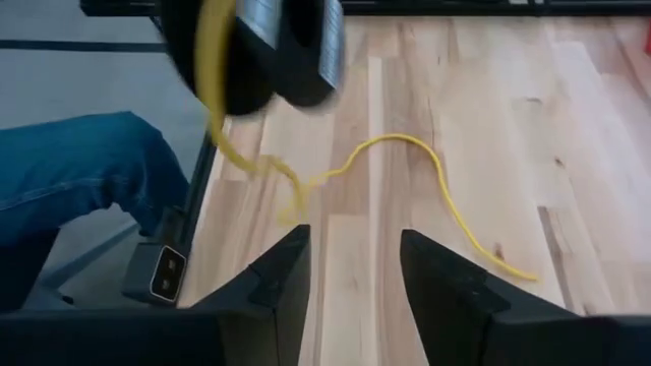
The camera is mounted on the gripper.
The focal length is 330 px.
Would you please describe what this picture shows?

A robot's-eye view past two black gripper fingers shows a wooden tabletop with a yellow cord on it, a blurry dark object at the top, and a person's leg in blue trousers at the left.

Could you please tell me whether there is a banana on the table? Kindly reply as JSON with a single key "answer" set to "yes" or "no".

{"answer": "no"}

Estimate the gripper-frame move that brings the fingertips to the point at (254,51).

31 millimeters left / 58 millimeters up / 3 millimeters forward

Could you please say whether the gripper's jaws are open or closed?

Open

